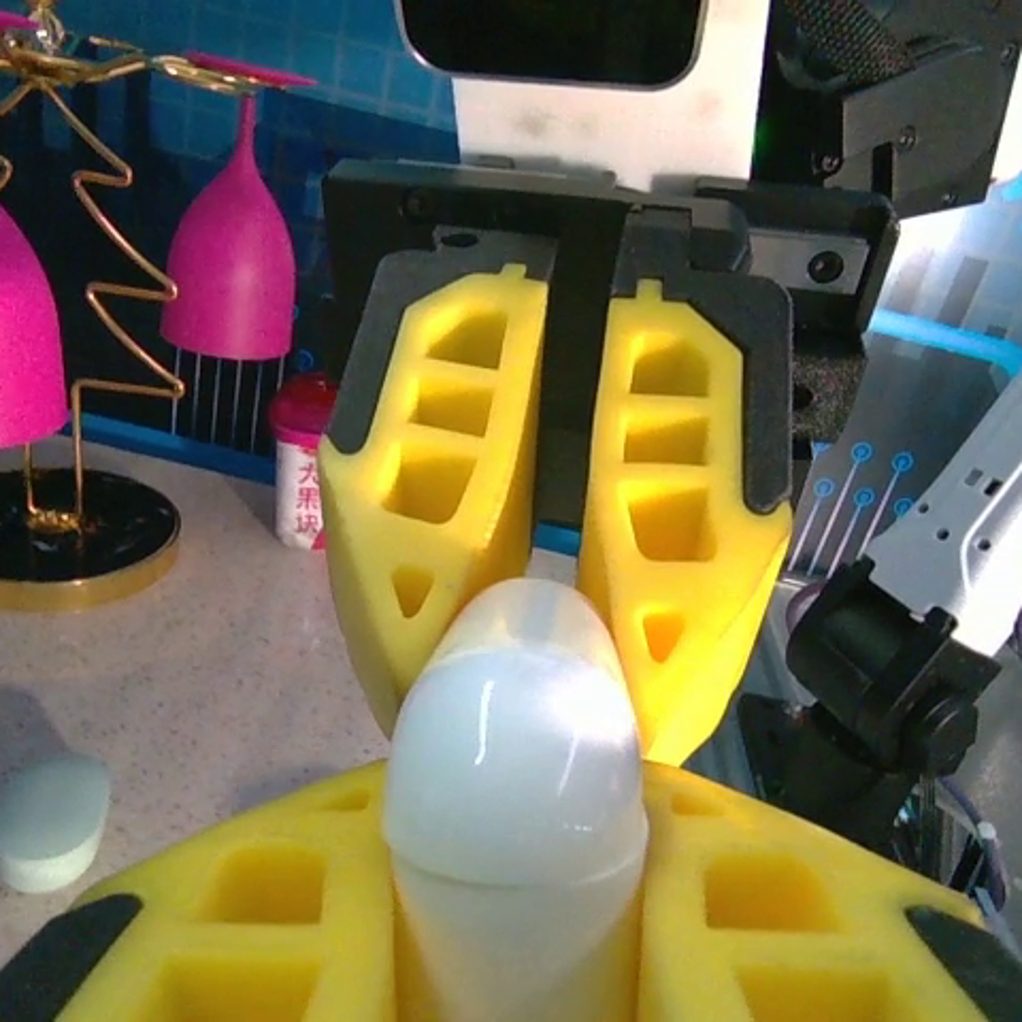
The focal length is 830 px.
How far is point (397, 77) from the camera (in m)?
0.614
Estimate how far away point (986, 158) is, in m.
0.225
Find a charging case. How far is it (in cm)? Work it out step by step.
Location: (512, 754)
Edge pixels: (384, 799), (644, 799)
Span in pixels = 644 - 384 = 260 px
True span: about 2.0 cm
Distance from the camera = focal length * true span / span in pixels = 830 * 2.0 / 260 = 6.4 cm
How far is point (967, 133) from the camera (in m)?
0.210
